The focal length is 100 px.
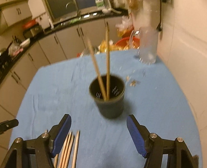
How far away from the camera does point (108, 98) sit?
0.248m

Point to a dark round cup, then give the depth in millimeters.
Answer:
[111,109], 225 millimeters

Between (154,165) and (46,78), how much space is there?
0.530m

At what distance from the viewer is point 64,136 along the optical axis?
8.2 cm

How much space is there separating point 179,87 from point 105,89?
283mm

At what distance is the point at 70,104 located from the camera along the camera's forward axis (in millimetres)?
319

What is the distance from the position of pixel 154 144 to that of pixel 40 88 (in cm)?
48.7

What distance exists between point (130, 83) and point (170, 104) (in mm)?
155

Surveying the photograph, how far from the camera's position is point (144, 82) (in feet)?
1.094

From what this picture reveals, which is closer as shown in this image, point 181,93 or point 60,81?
point 181,93

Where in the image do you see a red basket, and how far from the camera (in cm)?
(124, 40), 84.3 cm

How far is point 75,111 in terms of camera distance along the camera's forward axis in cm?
29.8

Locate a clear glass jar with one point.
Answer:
[147, 46]

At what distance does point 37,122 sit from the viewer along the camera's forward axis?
28.2 centimetres

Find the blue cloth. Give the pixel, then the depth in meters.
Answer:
(153,104), 0.270 meters

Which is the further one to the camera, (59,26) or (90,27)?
(59,26)

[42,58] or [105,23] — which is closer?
[105,23]

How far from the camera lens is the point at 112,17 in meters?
1.095

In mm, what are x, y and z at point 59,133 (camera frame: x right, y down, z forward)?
(-39, 44, 73)

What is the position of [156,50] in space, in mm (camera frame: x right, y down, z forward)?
(219, -139, 354)

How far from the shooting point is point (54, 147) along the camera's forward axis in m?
0.059
